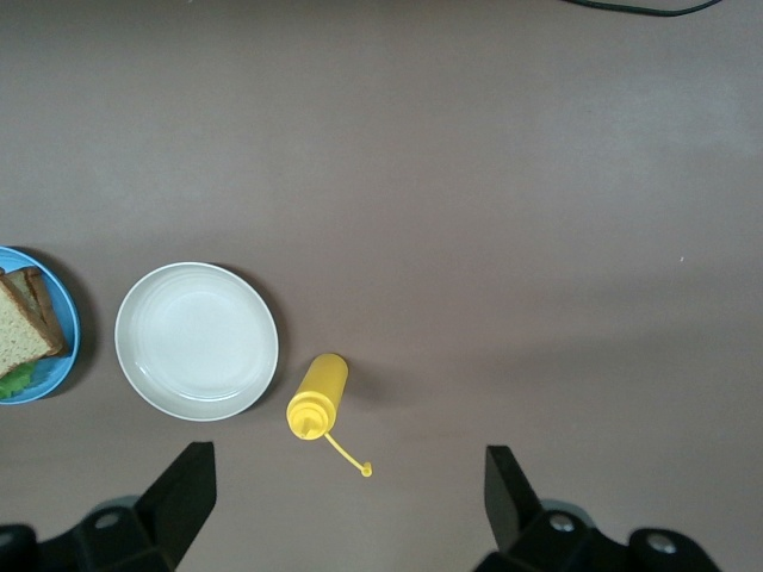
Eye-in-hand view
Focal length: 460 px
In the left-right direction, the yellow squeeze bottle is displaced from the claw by 5 cm to the left.
